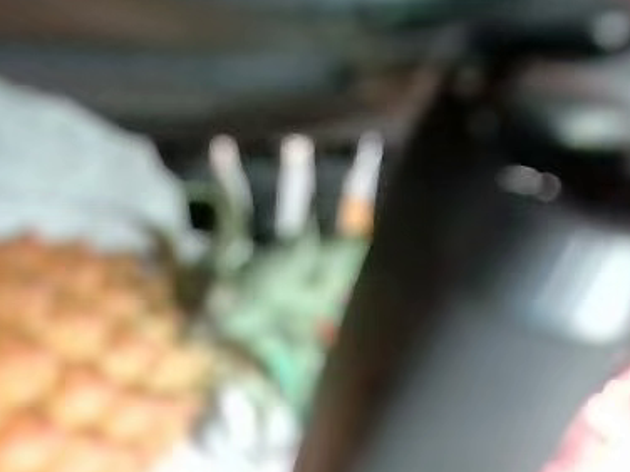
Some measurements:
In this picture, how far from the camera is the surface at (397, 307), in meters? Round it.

0.06 m

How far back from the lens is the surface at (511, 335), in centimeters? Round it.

5 cm

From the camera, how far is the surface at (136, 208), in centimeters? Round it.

68 cm

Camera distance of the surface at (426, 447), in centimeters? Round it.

6 cm

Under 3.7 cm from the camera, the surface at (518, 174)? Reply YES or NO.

NO

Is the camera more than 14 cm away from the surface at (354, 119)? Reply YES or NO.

NO

